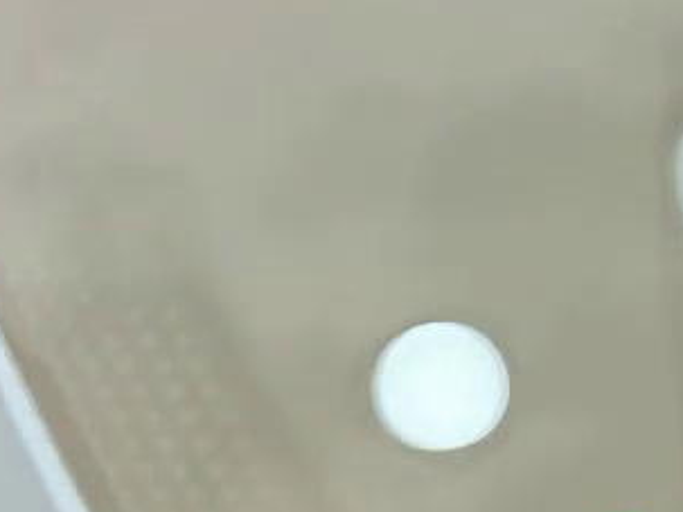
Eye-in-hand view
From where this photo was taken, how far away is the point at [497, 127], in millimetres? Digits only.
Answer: 386
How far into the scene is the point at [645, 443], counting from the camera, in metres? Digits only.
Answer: 0.343
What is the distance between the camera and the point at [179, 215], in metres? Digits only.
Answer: 0.352
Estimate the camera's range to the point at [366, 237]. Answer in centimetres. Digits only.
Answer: 35.9
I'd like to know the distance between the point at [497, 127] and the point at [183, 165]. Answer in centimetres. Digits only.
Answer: 14.9
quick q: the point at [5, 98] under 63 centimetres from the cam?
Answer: Yes
